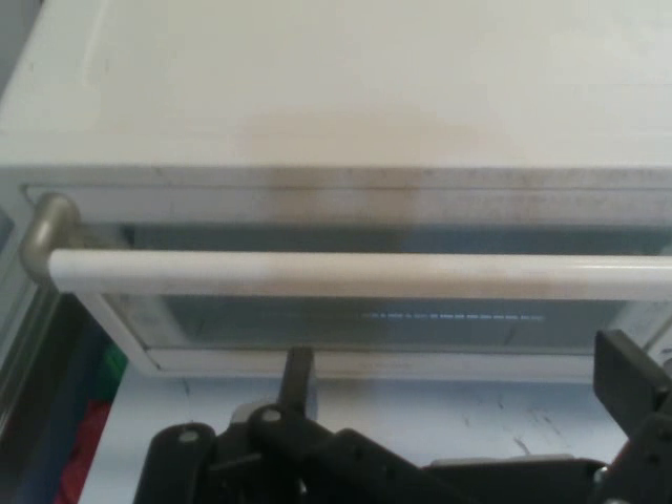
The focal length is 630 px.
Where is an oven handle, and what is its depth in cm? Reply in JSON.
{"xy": [358, 273], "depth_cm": 30.7}
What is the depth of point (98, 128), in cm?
33.4
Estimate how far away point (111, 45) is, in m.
0.37
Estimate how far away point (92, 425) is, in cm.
70.5
